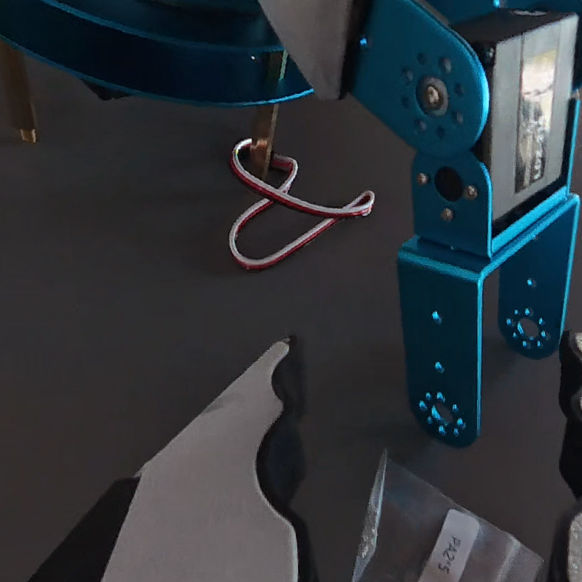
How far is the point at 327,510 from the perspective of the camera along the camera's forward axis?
16.0 centimetres

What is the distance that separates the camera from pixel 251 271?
0.212 meters

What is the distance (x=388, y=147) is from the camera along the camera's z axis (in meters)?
0.268

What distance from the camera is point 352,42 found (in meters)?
0.135

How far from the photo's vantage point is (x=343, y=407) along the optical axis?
0.183 m

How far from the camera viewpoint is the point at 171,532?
83mm

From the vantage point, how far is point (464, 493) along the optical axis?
16.8 centimetres

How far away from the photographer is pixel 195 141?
0.811 ft
